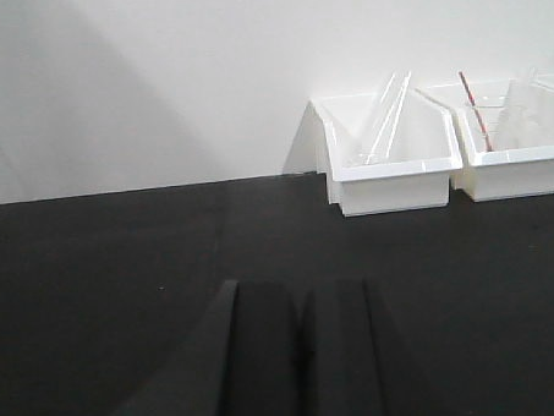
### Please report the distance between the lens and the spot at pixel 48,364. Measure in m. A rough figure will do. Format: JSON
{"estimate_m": 0.49}

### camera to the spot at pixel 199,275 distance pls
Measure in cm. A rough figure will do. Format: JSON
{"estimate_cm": 61}

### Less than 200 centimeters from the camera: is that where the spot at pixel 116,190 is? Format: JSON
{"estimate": true}

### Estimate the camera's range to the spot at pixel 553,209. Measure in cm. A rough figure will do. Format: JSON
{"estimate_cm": 67}

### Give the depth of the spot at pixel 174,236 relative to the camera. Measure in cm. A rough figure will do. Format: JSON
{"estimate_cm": 72}

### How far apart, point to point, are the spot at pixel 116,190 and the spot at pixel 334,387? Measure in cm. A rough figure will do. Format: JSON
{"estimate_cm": 86}

